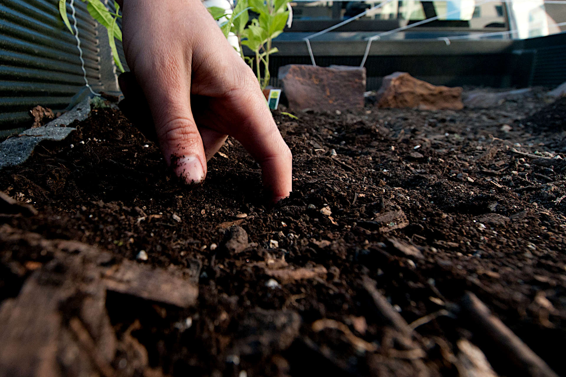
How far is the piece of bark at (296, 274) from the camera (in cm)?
16.9
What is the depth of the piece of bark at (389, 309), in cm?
14.0
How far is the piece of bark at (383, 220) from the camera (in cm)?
20.9
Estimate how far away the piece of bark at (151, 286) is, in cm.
14.2
